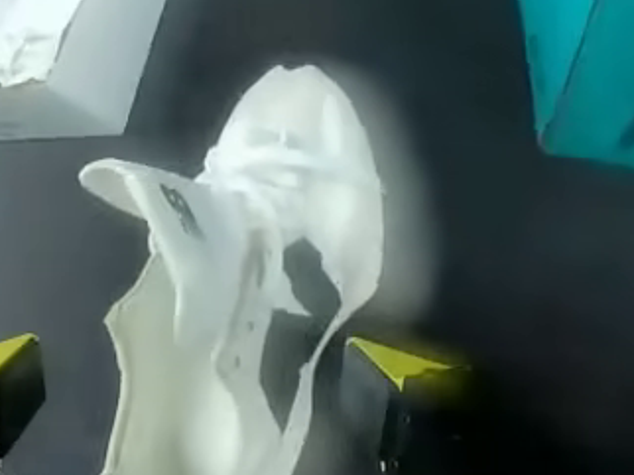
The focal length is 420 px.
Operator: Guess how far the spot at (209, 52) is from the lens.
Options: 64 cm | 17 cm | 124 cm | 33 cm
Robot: 33 cm
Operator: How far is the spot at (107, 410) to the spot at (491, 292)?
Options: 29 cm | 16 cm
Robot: 29 cm
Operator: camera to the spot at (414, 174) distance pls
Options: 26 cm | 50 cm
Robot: 26 cm
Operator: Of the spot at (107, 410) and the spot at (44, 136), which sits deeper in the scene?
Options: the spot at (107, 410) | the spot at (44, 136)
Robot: the spot at (44, 136)
